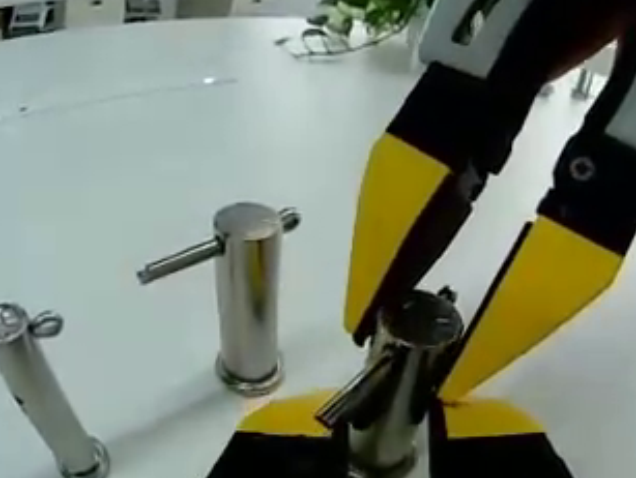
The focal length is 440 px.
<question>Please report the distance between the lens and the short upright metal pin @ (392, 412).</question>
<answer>0.11 metres</answer>
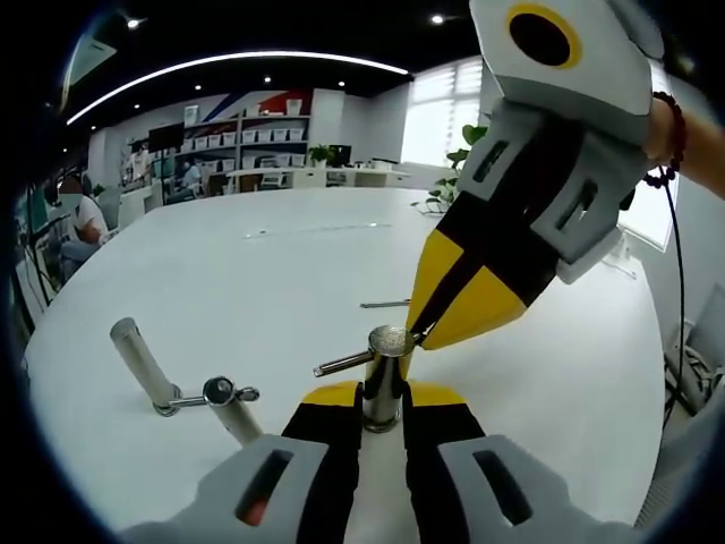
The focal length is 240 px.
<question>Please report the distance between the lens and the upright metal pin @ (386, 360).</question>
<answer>0.09 metres</answer>
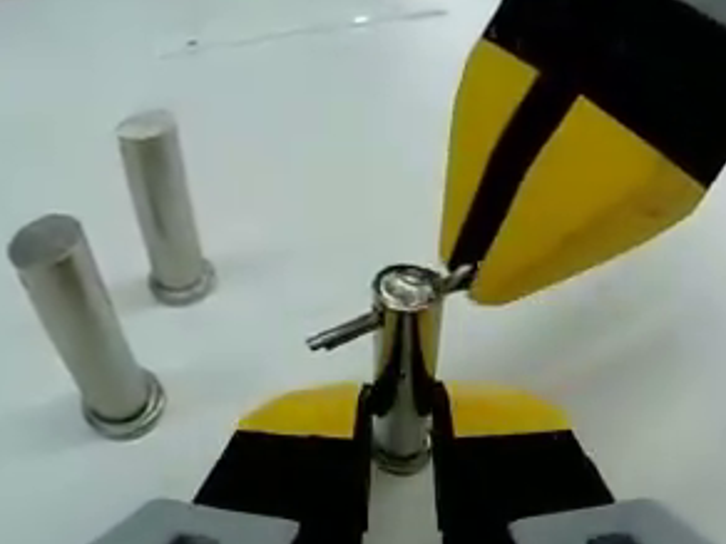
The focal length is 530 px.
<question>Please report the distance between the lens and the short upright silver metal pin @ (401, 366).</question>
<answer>0.11 metres</answer>
